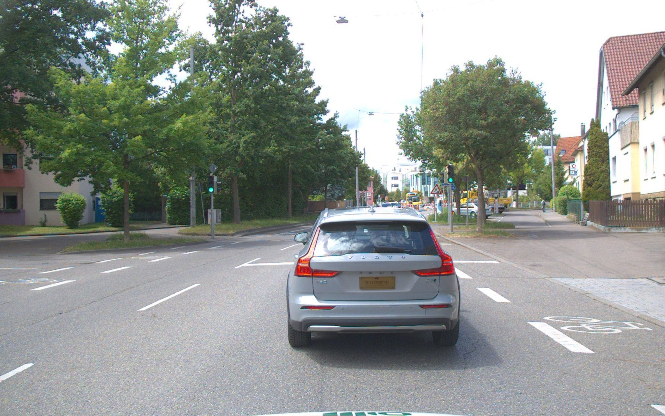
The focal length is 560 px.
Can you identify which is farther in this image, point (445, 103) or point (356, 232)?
point (445, 103)

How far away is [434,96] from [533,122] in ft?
14.2

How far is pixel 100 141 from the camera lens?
83.7ft

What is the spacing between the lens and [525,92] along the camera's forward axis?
22.5 m

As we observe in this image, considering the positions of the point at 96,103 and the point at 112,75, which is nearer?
the point at 96,103

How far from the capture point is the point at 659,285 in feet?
35.0

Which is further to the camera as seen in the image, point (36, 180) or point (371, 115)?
point (371, 115)

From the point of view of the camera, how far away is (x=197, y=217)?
43.5m

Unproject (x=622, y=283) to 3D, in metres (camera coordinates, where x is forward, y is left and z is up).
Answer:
(10.90, -5.54, -1.46)

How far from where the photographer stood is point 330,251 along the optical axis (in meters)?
5.39

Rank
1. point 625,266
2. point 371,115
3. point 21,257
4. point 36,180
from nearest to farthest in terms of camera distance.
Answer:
point 625,266, point 21,257, point 36,180, point 371,115

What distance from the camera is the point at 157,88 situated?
2591 centimetres

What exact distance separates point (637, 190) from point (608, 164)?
25.7 feet

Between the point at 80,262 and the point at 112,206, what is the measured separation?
2159 cm

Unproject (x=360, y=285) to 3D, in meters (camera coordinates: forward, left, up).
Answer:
(5.32, -0.22, -0.73)

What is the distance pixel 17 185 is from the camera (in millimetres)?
38615

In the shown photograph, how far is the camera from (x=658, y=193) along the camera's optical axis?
92.5 ft

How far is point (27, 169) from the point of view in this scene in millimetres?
39460

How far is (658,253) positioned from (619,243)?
3821 mm

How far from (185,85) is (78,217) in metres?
17.4

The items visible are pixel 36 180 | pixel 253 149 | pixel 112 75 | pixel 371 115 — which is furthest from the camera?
pixel 371 115

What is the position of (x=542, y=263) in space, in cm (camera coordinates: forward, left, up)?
(1425, -522, -142)

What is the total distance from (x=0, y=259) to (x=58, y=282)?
28.0 ft
